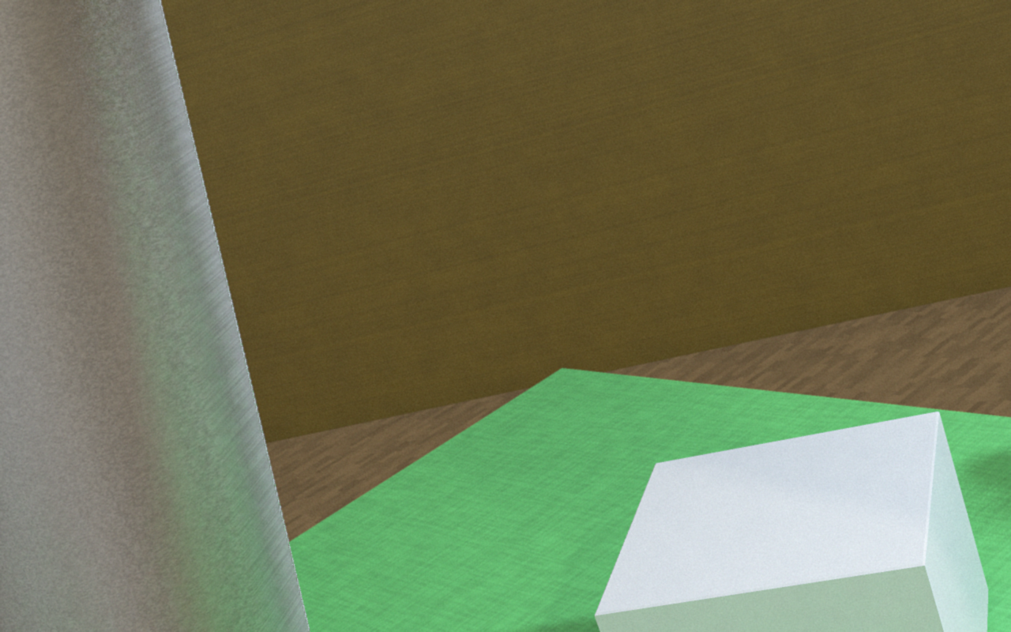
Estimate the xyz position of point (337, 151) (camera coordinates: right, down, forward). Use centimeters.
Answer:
(-35.7, -35.0, 369.0)

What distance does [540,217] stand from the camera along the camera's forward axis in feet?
11.911

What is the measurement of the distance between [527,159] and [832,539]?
2914 millimetres

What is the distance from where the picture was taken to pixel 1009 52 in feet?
10.689

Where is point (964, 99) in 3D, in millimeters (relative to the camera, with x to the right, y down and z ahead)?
(877, -414, 3312)

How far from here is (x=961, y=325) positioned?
10.933 feet

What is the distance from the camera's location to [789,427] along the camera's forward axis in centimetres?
105.1

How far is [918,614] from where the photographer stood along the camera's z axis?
2.205 ft

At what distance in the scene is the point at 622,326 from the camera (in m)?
3.680

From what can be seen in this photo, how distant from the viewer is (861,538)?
2.287ft

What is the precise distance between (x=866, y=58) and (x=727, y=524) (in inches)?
106.89

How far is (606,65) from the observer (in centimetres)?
346.6

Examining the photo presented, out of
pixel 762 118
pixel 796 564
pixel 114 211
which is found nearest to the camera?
pixel 114 211

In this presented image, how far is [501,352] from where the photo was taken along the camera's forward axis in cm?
377.8

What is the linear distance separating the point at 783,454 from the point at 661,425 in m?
0.327

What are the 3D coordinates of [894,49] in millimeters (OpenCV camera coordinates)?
(742, -508, 3310)

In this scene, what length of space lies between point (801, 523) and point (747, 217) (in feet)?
9.279

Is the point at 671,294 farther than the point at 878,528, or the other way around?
the point at 671,294

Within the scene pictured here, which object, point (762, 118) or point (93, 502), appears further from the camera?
point (762, 118)

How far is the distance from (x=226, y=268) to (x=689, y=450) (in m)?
2.904

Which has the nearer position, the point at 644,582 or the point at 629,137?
the point at 644,582

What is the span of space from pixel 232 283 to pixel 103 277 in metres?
3.640

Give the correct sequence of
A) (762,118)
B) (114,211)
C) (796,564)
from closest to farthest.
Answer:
(114,211), (796,564), (762,118)
